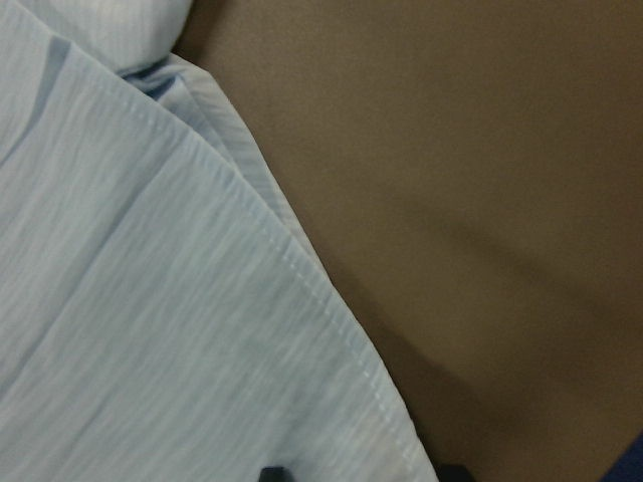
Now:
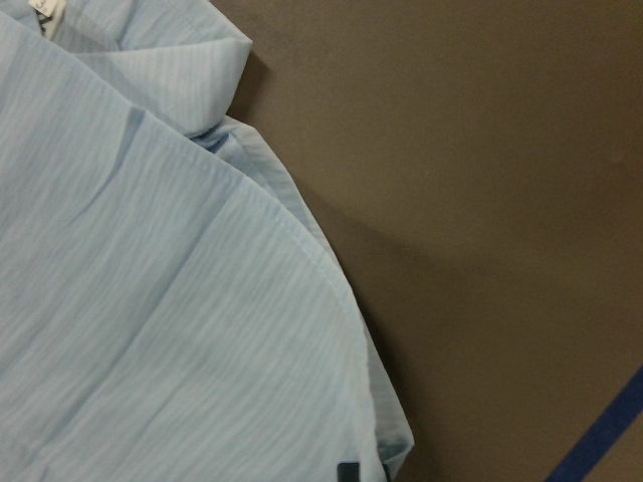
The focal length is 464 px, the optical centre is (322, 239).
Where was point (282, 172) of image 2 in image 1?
[242, 129]
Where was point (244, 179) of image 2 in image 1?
[191, 134]
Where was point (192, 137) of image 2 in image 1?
[127, 74]
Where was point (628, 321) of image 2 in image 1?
out of view
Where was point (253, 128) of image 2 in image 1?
[207, 72]
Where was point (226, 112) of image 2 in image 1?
[173, 48]
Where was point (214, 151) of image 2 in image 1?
[155, 96]
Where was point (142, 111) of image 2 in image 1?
[66, 44]
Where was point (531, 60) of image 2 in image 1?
out of view
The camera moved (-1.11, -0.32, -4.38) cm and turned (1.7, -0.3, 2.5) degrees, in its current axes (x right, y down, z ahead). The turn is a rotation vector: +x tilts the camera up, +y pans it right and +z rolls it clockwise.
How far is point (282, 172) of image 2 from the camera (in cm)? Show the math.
Same point in image 1: (242, 129)
Lens distortion: small
With the camera's turn undone = (242, 129) rotated by (-1.7, 0.3, -2.5) degrees = (241, 147)
Shift in x = 241 - 282 = -41 px
Pixels from centre = 241 - 322 = -81 px
Depth = (focal length * move right - pixels from centre * move ahead) / shift = (464 * (-1.11) - (-81) * (-4.38)) / (-41) = (-515.04 - 354.78) / (-41) = -869.82 / (-41) = 21.2 cm
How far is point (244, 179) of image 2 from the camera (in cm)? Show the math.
Same point in image 1: (191, 134)
Lens distortion: small
With the camera's turn undone = (191, 134) rotated by (-1.7, 0.3, -2.5) degrees = (190, 154)
Shift in x = 190 - 244 = -54 px
Pixels from centre = 190 - 322 = -132 px
Depth = (focal length * move right - pixels from centre * move ahead) / shift = (464 * (-1.11) - (-132) * (-4.38)) / (-54) = (-515.04 - 578.16) / (-54) = -1093.2 / (-54) = 20.2 cm
